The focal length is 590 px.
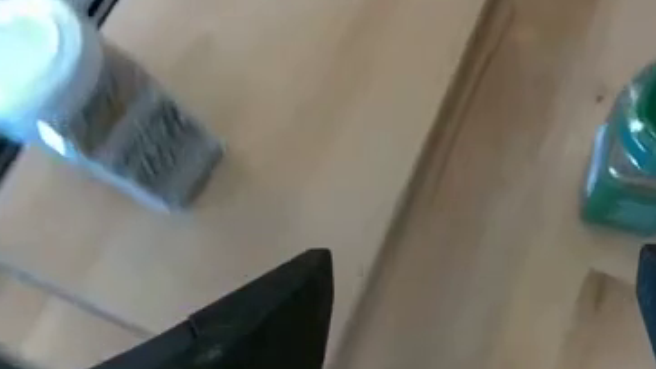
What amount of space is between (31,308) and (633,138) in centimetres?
32.3

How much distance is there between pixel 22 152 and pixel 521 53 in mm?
274

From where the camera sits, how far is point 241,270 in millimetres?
279

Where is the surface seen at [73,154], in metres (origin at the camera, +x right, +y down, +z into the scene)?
(-0.091, -0.011, 0.230)

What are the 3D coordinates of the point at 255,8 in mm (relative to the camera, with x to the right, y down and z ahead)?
(-38, -96, 326)

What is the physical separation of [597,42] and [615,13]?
0.023 metres

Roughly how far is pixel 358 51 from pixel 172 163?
10.7cm

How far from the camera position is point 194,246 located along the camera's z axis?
0.288 m

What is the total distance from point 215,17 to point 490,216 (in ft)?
0.602

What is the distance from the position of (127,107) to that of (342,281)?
0.113 m

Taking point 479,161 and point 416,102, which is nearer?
point 416,102

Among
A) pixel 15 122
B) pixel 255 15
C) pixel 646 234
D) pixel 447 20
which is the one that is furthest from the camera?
pixel 255 15

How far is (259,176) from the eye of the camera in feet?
0.958

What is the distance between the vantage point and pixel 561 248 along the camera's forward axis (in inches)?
11.31

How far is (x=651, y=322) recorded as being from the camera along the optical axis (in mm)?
93

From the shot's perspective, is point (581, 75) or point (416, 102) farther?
point (581, 75)

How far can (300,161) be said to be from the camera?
289 mm

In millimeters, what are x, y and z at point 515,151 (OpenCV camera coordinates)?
(103, -18, 309)

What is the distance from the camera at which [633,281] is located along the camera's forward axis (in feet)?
0.895

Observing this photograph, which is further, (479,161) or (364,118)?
(479,161)

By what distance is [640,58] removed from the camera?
1.010ft

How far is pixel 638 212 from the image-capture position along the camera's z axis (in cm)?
23.5

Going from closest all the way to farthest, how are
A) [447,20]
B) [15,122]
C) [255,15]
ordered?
[15,122], [447,20], [255,15]
